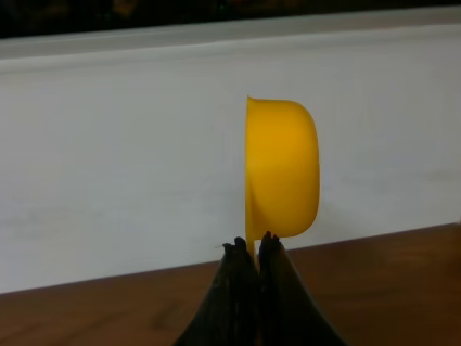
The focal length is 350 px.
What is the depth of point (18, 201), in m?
0.469
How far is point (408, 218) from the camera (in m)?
0.631
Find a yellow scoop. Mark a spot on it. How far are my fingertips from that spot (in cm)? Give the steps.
Where the fingertips would meet: at (245, 278), depth ≈ 9.5 cm
Yellow scoop: at (282, 154), depth ≈ 10.2 cm
Ahead = object depth − fingertip depth = 10.2 − 9.5 = 0.7 cm
Right of the fingertips ≈ 1.1 cm
Down from the fingertips ≈ -3.3 cm
Distance = √(ahead² + right² + down²) = √(0.7² + 1.1² + (-3.3)²) = 3.5 cm
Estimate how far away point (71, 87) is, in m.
0.405
